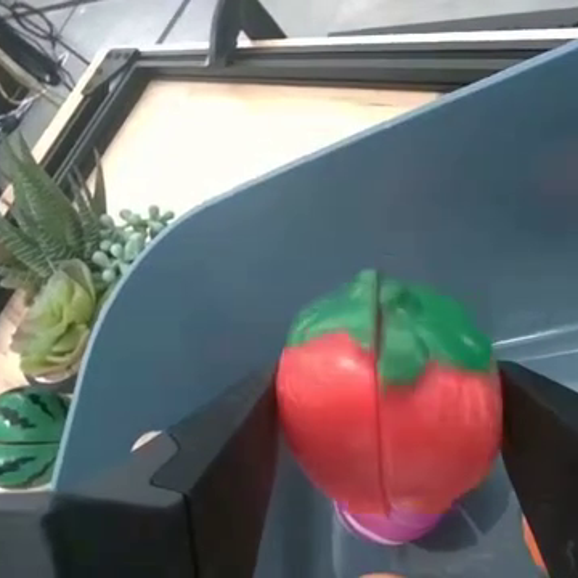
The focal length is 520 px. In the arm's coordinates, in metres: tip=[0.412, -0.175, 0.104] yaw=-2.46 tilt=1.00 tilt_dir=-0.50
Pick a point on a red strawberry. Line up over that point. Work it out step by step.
Red strawberry: at (390, 403)
Going straight down, the gripper lands at: (387, 381)
Gap right in the image ≈ 0.009 m
Gap up in the image ≈ -0.013 m
Image right, in the arm's axes = (cos(yaw), sin(yaw)) = (cos(-2.46), sin(-2.46)) = (-0.777, -0.630)
Image up, in the arm's axes = (-sin(yaw), cos(yaw)) = (0.630, -0.777)
Move = gap right · image right + gap up · image up = 0.009 · (-0.777, -0.630) + (-0.013) · (0.630, -0.777) = (-0.015, 0.004) m
Target = tip + move = (0.412, -0.175) + (-0.015, 0.004) = (0.397, -0.171) m
Length of the move = √((-0.015)² + 0.004²) = 0.016 m
Lined up before the move (within 0.02 m)? 0.016 < 0.02, so yes
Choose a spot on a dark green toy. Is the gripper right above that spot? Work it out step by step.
Dark green toy: at (20, 424)
Going straight down, the gripper lands at: (387, 381)
Gap right in the image ≈ -0.268 m
Gap up in the image ≈ 0.046 m (measured in the arm's xy plane; from this camera angle, the point appears below the landing spot)
Image right, in the arm's axes = (cos(yaw), sin(yaw)) = (cos(-2.46), sin(-2.46)) = (-0.777, -0.630)
Image up, in the arm's axes = (-sin(yaw), cos(yaw)) = (0.630, -0.777)
Move = gap right · image right + gap up · image up = -0.268 · (-0.777, -0.630) + 0.046 · (0.630, -0.777) = (0.237, 0.133) m
Target = tip + move = (0.412, -0.175) + (0.237, 0.133) = (0.649, -0.042) m
Length of the move = √(0.237² + 0.133²) = 0.272 m
Lined up (within 0.02 m)? 0.272 ≥ 0.02, so no
